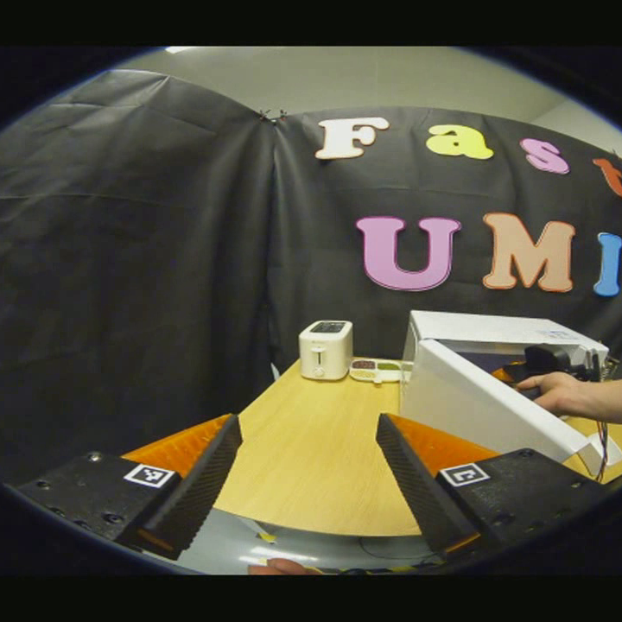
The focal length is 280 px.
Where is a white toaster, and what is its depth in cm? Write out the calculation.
Pixel: (326, 349)
Endpoints: (299, 350), (352, 350)
Apparent size = 352 - 299 = 53 px
True size ~ 14.6 cm
Distance from the camera = focal length * true size / apparent size = 280 * 14.6 / 53 = 77.1 cm
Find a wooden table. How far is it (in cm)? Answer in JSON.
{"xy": [308, 449], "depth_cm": 47.7}
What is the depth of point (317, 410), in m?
0.627
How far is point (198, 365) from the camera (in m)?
0.731
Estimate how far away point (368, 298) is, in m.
0.877
